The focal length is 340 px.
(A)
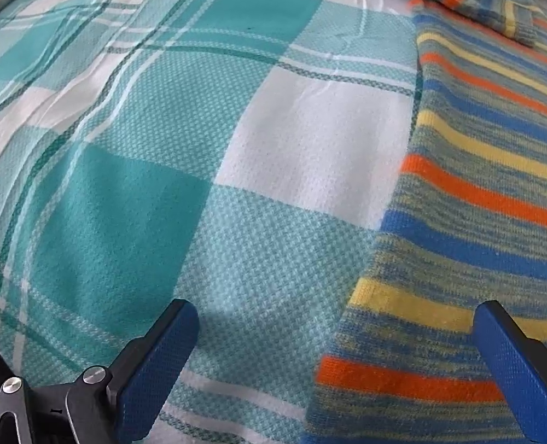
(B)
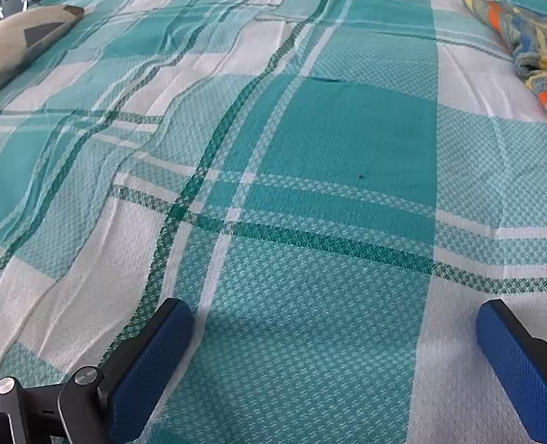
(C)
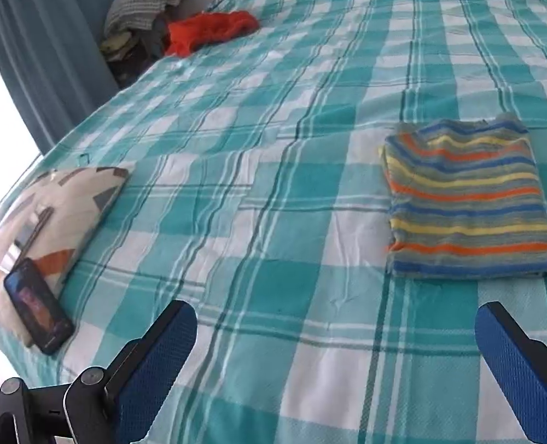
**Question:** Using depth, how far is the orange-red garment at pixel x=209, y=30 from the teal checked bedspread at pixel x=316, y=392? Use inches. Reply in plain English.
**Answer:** Approximately 51.7 in.

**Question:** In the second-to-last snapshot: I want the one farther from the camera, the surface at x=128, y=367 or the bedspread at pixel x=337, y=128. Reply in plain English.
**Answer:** My answer is the bedspread at pixel x=337, y=128.

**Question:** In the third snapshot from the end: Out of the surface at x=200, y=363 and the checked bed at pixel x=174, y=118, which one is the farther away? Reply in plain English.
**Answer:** Probably the checked bed at pixel x=174, y=118.

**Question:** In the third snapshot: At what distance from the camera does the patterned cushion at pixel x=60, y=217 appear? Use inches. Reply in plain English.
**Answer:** Approximately 20.5 in.

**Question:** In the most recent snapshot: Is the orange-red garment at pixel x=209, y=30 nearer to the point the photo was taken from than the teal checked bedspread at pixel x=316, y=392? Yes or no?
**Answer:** no

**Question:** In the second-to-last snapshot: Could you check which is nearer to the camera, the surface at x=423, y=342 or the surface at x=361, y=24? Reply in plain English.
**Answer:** Pretty sure it's the surface at x=423, y=342.

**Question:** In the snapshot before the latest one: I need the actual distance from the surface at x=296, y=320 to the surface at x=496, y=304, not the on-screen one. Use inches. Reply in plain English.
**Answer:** I get 2.1 in.

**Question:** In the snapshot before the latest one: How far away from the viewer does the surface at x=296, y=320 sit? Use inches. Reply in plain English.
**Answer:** The surface at x=296, y=320 sits about 3.4 in away.

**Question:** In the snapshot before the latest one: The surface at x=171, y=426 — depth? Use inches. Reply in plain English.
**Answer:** 3.0 in from the camera.

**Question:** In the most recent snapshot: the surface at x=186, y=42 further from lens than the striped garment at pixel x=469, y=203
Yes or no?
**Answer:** yes

